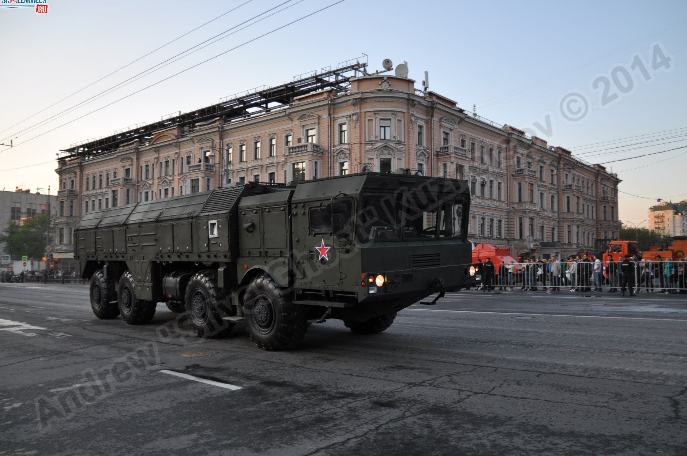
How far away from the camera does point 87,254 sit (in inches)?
610

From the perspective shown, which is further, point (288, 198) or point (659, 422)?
point (288, 198)

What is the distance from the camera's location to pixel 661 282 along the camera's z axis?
21.5m

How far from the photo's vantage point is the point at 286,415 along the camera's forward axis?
528 centimetres

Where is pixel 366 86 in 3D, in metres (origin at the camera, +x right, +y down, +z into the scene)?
(2.00, -12.28, 44.56)

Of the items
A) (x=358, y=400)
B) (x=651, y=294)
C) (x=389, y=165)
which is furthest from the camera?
(x=389, y=165)

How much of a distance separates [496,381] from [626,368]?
1928 mm

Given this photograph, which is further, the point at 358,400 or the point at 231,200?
the point at 231,200

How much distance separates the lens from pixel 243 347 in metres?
9.35

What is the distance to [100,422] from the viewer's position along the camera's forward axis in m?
5.36

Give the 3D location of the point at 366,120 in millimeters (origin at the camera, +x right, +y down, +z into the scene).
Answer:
(2019, -9319, 44335)

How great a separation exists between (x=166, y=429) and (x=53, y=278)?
213 feet

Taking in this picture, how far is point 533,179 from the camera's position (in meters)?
60.2

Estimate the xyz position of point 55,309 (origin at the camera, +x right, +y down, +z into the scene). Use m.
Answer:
(-10.41, 2.93, 18.70)

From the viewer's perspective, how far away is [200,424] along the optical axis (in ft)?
16.8

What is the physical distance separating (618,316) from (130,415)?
36.7ft

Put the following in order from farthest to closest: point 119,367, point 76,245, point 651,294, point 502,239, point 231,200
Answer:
point 502,239 > point 651,294 > point 76,245 > point 231,200 > point 119,367

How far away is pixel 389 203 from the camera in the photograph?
8.22 m

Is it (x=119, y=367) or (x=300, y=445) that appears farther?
(x=119, y=367)

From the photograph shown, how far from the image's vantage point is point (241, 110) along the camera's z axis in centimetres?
5602

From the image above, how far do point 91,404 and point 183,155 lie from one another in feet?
185

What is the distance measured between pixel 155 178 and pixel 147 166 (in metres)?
2.88

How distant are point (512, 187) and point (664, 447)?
57277mm
